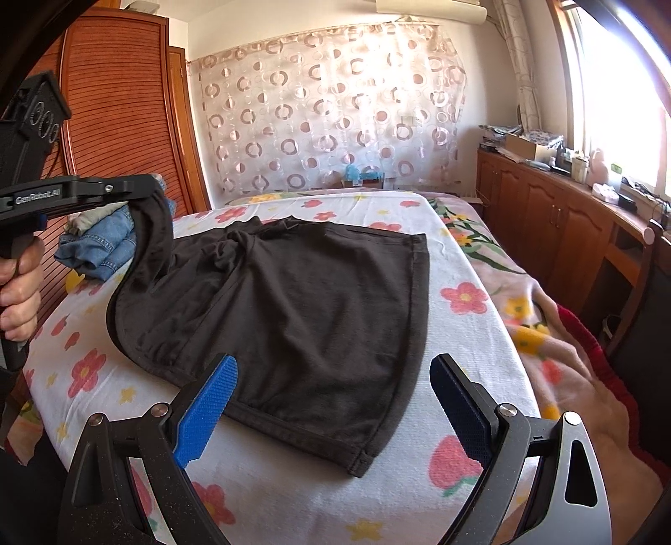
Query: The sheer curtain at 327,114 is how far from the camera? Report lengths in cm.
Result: 170.2 cm
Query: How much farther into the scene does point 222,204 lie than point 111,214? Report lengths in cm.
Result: 188.7 cm
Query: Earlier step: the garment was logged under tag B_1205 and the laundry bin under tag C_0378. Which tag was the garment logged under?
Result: The garment was logged under tag B_1205.
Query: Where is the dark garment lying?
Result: It is lying on the bed, on top of the floral sheet.
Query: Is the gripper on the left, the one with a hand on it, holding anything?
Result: An edge of the dark garment
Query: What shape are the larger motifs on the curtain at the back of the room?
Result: Rings, or open circles
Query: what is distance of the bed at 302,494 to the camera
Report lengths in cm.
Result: 10.2 cm
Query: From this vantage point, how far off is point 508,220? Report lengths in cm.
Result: 141.7 cm
